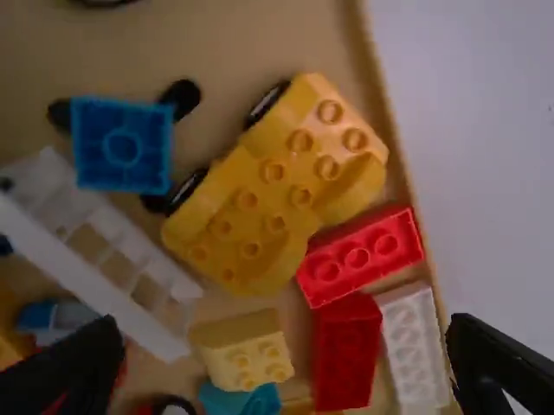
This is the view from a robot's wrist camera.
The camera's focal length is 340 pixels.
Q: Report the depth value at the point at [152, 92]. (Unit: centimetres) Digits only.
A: 14.1
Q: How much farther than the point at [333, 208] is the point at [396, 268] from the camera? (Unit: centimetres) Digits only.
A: 3.3
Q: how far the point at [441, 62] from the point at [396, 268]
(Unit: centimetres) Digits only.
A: 10.1
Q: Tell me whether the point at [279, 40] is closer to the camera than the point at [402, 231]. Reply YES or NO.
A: YES
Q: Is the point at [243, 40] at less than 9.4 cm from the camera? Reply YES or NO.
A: NO
